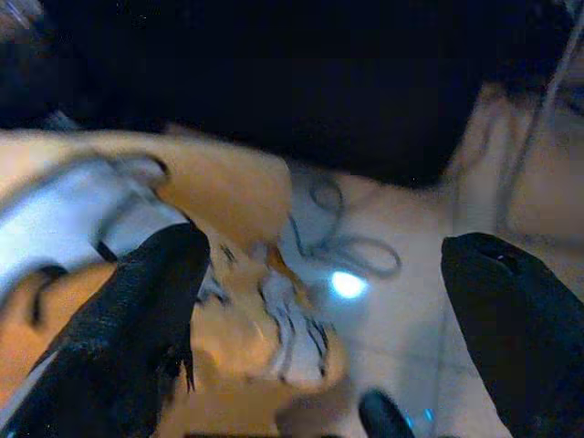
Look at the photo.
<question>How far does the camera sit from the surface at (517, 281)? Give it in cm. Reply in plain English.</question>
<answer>The estimated depth of the surface at (517, 281) from the camera is 7.0 cm.</answer>
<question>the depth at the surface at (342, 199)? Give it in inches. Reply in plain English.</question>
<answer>The estimated depth of the surface at (342, 199) from the camera is 32.6 in.</answer>
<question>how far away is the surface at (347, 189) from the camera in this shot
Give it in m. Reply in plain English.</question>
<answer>The range from the camera to the surface at (347, 189) is 0.833 m.</answer>
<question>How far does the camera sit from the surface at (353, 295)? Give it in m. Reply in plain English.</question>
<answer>The surface at (353, 295) appears at a camera distance of 0.741 m.</answer>
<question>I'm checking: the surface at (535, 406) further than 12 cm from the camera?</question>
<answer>no</answer>
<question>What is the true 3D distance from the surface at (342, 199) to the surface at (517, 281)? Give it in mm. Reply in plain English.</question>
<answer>Measured point to point, the surface at (342, 199) and the surface at (517, 281) are 761 mm apart.</answer>
